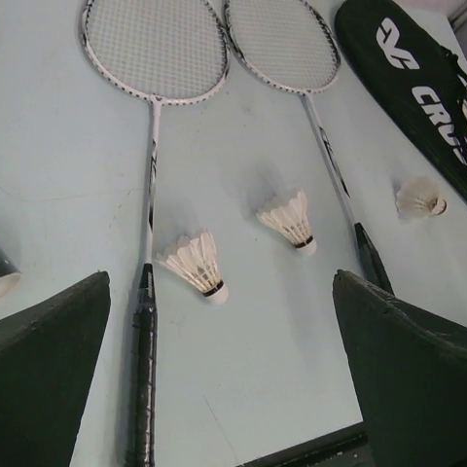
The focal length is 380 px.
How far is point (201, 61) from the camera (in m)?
0.53
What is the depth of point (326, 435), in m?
0.43
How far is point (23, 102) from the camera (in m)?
0.43
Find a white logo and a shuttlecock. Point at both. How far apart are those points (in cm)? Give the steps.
White logo: at (401, 58), depth ~ 69.5 cm
Shuttlecock: at (191, 258), depth ~ 38.7 cm
Offset in the image plane ~ 50.1 cm
Depth offset = 69.5 - 38.7 = 30.8 cm
Distance = sqrt(offset in the image plane**2 + depth offset**2) = sqrt(50.1**2 + 30.8**2) = 58.8 cm
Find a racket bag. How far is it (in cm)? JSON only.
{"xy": [413, 77], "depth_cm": 69.0}
